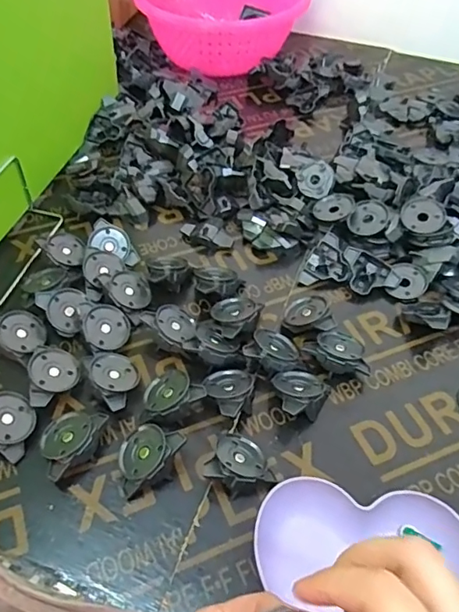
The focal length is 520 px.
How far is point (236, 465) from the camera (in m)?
0.390
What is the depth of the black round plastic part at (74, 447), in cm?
41.9
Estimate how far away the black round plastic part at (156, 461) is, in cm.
41.0
